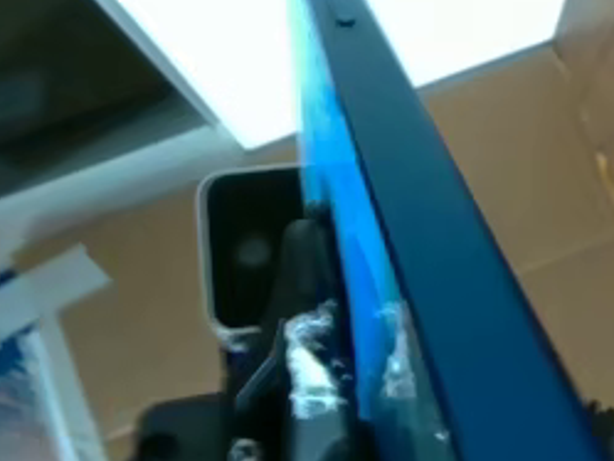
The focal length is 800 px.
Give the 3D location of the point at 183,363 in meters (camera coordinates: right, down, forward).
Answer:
(-0.129, 0.145, 0.925)

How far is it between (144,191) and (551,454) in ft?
3.020

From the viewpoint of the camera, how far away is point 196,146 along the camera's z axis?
95.5 cm

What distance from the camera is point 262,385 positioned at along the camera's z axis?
0.139m

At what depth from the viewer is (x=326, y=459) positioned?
0.091 m

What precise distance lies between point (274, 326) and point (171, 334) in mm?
807

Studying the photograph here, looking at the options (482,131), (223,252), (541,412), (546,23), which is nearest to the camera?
(541,412)

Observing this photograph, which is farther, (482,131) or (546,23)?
(482,131)

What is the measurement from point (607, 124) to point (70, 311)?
624 millimetres

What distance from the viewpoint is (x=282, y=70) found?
0.726 meters

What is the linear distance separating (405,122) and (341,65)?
0.019 meters

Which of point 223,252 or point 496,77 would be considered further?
point 496,77

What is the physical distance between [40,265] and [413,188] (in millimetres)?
938

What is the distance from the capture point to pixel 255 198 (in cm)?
20.8

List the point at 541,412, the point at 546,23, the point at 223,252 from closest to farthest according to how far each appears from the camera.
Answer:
1. the point at 541,412
2. the point at 223,252
3. the point at 546,23

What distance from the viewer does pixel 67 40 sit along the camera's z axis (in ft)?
3.408

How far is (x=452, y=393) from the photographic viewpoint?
0.074 meters

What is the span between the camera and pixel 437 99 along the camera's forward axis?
33.18 inches

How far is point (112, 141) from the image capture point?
102.1 centimetres

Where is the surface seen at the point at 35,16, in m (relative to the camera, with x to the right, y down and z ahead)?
(-0.323, -0.263, 1.047)

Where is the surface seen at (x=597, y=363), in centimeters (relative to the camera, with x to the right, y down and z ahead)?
(28.9, 13.4, 76.4)
